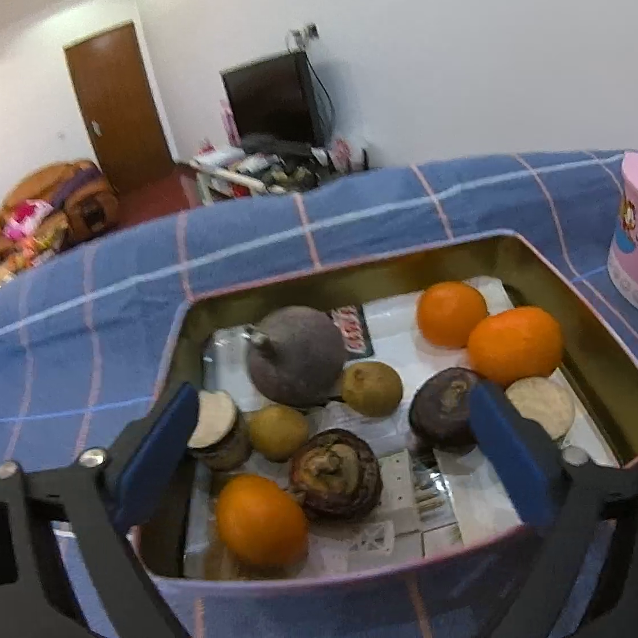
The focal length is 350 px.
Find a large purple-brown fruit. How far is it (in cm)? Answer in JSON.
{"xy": [296, 353], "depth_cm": 15.0}
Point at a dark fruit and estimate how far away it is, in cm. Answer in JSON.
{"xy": [334, 476], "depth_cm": 11.8}
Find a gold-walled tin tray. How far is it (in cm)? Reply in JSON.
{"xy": [622, 402], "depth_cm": 10.7}
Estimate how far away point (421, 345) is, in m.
0.191
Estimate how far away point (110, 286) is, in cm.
22.5
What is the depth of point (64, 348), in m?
0.216
